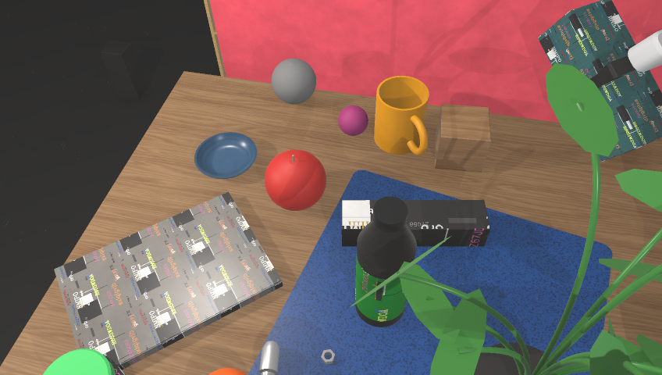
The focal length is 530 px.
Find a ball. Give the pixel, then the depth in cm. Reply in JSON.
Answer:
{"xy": [293, 80], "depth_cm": 75.7}

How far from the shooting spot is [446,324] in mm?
366

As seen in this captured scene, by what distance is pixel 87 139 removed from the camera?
2.082 meters

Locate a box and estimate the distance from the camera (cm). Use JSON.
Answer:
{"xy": [589, 53], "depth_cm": 67.2}

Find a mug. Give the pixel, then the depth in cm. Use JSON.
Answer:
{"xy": [401, 122], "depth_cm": 69.0}

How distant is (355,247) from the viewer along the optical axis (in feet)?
2.113

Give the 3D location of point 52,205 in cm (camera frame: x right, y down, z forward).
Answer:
(-98.4, 6.5, 187.9)

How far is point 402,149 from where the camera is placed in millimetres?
731

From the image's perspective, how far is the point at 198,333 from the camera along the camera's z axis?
57.9 cm

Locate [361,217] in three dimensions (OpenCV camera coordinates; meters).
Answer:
(0.035, 0.035, 0.626)

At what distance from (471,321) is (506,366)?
13.2 centimetres

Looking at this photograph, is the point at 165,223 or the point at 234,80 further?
the point at 234,80

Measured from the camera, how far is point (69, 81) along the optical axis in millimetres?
2305

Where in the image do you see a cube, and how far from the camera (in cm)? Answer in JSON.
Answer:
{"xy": [462, 137], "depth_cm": 67.0}

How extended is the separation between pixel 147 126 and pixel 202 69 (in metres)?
0.384

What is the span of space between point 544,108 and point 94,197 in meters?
1.561

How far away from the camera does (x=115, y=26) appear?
8.378 feet

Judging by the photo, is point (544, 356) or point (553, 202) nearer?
point (544, 356)

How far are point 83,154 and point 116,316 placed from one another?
5.382 ft

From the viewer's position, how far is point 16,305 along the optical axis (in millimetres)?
1639

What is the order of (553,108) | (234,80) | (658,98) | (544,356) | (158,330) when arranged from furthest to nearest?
1. (234,80)
2. (658,98)
3. (158,330)
4. (544,356)
5. (553,108)
